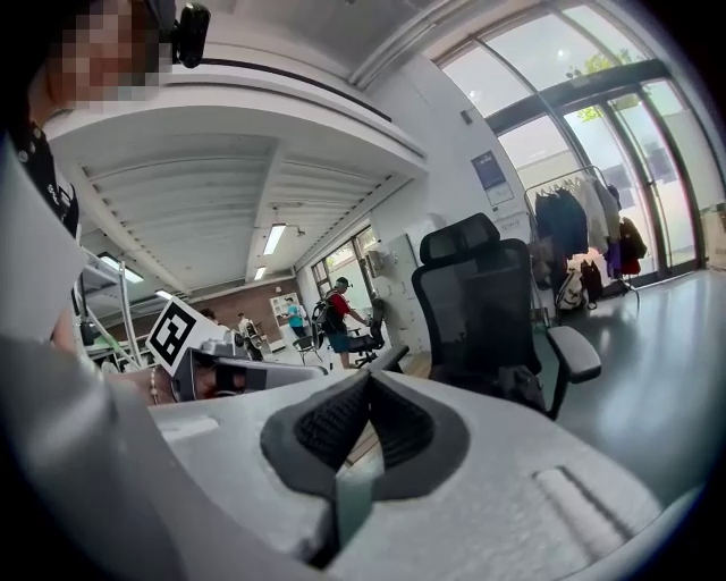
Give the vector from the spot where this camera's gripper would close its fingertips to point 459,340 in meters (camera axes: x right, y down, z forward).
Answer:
(0.428, 0.198, 0.589)

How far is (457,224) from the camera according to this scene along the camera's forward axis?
729 mm

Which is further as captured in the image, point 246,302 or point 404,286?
point 246,302

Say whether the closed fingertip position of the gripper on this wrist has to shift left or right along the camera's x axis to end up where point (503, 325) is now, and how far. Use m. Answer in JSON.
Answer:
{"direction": "right", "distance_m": 0.552}

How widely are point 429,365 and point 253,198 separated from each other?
3.155 m

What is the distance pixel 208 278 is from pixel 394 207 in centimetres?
488.7

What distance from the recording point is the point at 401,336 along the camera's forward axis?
8.877ft

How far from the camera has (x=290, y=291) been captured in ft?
16.107

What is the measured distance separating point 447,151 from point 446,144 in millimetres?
110

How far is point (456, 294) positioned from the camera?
720 mm

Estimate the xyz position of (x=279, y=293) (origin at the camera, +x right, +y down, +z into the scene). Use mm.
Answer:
(-2575, 250, 4827)

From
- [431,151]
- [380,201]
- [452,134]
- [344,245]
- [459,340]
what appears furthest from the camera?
[344,245]

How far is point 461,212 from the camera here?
6.650 ft

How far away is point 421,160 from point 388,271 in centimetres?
176.4

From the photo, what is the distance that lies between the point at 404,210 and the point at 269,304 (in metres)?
4.405

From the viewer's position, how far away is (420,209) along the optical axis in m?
2.437

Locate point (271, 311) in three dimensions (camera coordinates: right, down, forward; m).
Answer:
(-2.773, 0.782, 4.676)

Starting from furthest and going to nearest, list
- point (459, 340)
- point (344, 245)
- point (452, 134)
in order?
point (344, 245), point (452, 134), point (459, 340)

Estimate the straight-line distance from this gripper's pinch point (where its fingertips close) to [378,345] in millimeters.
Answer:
2755

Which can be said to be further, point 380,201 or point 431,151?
point 380,201

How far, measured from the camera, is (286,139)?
43.91 inches

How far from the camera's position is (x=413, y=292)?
7.779 ft

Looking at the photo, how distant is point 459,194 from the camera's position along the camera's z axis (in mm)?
1972

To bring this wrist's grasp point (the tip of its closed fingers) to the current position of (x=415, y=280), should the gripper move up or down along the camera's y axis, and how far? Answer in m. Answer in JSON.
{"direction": "up", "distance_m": 0.074}

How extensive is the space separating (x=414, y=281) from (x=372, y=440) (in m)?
1.320

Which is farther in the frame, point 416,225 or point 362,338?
point 362,338

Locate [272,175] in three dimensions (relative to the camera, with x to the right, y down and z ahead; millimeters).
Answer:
(-959, -1132, 1474)
